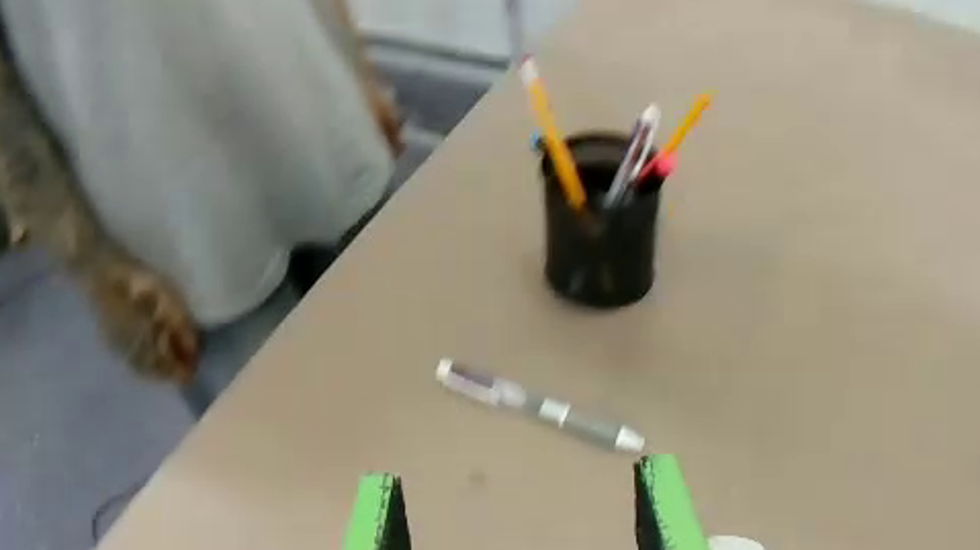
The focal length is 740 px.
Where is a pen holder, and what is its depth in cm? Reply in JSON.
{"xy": [600, 250], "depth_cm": 48.5}
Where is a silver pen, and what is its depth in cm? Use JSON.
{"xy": [492, 391], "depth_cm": 46.7}
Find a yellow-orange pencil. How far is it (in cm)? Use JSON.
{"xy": [555, 146], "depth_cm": 47.3}
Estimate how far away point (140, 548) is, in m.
0.410
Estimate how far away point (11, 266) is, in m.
1.914
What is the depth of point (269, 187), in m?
0.671
